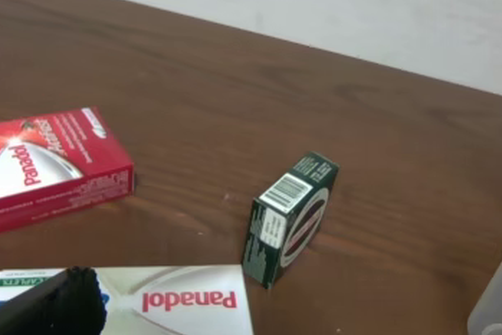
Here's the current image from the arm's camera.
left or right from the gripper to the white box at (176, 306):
Left
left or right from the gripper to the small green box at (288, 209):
Left
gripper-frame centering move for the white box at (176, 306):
7cm left / 11cm down
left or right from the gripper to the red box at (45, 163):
Left
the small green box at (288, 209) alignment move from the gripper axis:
1cm left / 8cm down
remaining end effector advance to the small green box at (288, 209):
14cm
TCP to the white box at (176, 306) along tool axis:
10cm
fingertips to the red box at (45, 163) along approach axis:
18cm
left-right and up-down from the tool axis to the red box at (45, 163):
17cm left / 8cm down
